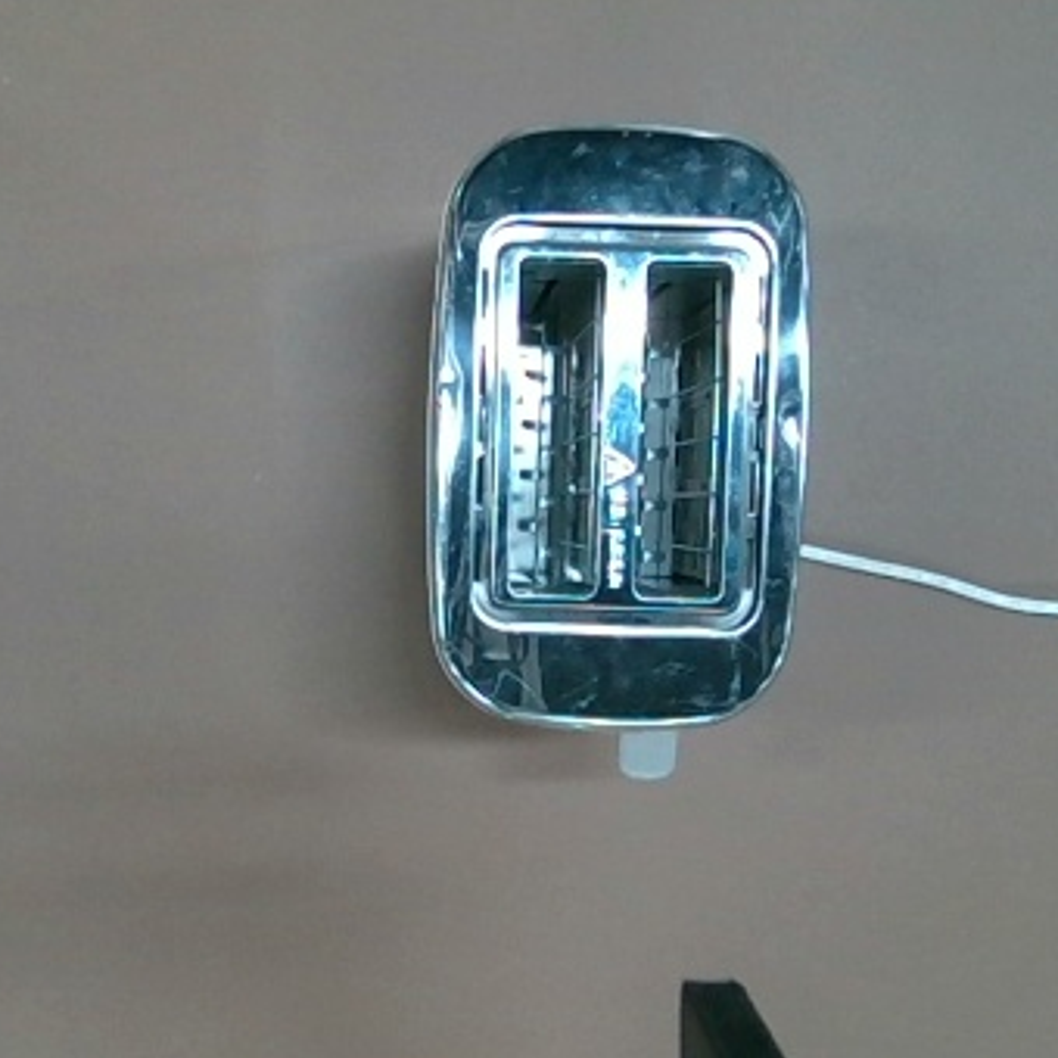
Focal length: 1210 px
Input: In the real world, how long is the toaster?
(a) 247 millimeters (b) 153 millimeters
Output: (a) 247 millimeters
